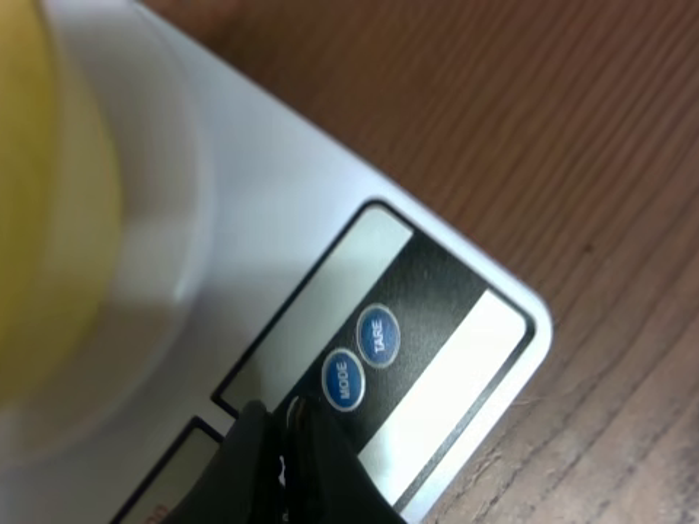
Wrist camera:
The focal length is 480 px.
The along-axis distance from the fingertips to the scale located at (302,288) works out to 4 centimeters.
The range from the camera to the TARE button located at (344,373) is 12 centimeters.
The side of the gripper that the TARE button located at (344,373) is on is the right.
